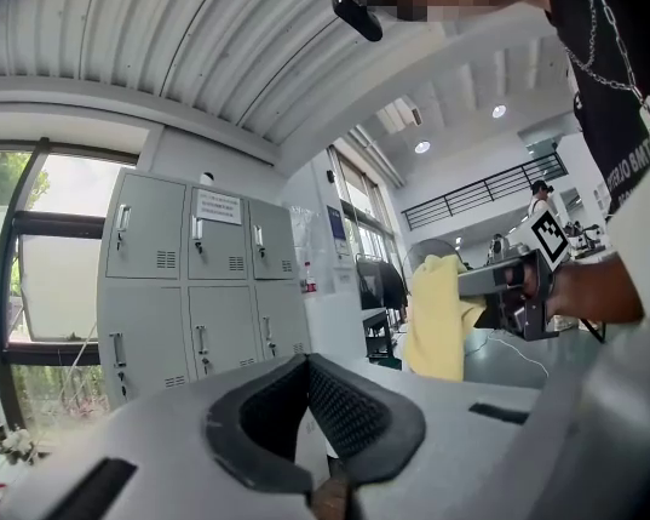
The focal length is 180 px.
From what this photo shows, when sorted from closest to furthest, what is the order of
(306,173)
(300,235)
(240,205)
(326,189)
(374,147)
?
1. (240,205)
2. (300,235)
3. (306,173)
4. (326,189)
5. (374,147)

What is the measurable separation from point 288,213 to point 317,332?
74.3cm

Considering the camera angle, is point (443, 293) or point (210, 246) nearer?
point (443, 293)

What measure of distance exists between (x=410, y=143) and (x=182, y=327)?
22.288ft

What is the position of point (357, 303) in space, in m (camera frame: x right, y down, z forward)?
(0.250, 0.328, 1.363)

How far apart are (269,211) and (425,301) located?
96.5cm

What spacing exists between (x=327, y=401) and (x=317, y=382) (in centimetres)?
1.3

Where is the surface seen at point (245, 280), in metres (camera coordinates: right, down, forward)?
(-0.359, 0.093, 0.770)

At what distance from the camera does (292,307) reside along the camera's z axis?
94.0cm

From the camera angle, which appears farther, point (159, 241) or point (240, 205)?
point (240, 205)

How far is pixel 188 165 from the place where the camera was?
1.081 metres

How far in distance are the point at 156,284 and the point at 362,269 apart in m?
2.322

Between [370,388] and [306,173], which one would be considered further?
[306,173]

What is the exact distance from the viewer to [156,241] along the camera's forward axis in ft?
1.678

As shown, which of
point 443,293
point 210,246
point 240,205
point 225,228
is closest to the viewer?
point 443,293

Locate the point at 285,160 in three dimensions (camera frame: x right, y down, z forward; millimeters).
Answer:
(-396, -1041, 1744)

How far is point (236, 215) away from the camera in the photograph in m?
0.824

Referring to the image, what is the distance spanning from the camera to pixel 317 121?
1.469 meters

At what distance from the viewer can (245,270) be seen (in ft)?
2.571

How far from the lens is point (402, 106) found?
3.709 metres

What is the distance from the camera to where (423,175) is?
568.5cm

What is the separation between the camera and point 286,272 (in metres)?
0.975

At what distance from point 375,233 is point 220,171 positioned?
148.25 inches
